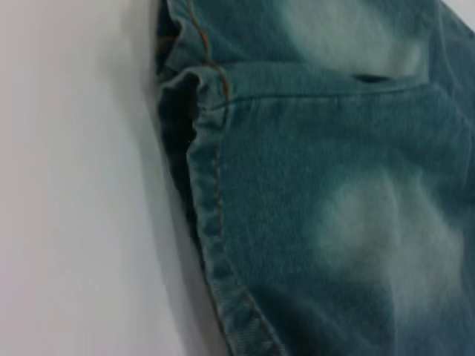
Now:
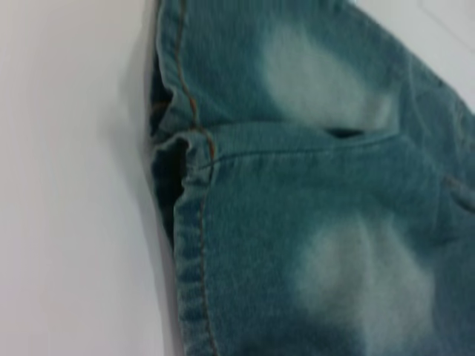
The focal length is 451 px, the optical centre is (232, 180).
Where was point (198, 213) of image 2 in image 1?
[213, 161]
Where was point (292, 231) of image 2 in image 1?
[313, 185]
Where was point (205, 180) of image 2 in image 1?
[219, 123]
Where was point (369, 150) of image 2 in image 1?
[398, 98]
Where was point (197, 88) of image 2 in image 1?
[209, 24]
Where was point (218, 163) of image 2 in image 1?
[233, 105]
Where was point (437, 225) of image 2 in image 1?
[468, 182]
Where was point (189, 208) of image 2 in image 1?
[203, 155]
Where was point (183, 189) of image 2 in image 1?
[195, 133]
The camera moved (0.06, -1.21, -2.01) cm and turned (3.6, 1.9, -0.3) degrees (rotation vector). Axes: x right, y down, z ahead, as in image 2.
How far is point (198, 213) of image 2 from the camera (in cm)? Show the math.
Match in image 1: (213, 161)
Lens distortion: small
Without the rotation = (213, 161) rotated by (-3.6, -1.9, 0.3) degrees = (198, 189)
Parallax in y = 189 - 213 = -24 px
Pixels from centre = 189 - 180 = 9 px
Depth = (focal length * move down - pixels from centre * move ahead) / parallax = (451 * (-1.21) - 9 * (-2.01)) / (-24) = (-545.71 - (-18.09)) / (-24) = -527.62 / (-24) = 22.0 cm
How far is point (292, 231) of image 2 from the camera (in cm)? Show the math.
Match in image 1: (313, 185)
Lens distortion: small
Without the rotation = (313, 185) rotated by (-3.6, -1.9, 0.3) degrees = (298, 214)
Parallax in y = 214 - 231 = -17 px
Pixels from centre = 214 - 180 = 34 px
Depth = (focal length * move down - pixels from centre * move ahead) / parallax = (451 * (-1.21) - 34 * (-2.01)) / (-17) = (-545.71 - (-68.34)) / (-17) = -477.37 / (-17) = 28.1 cm
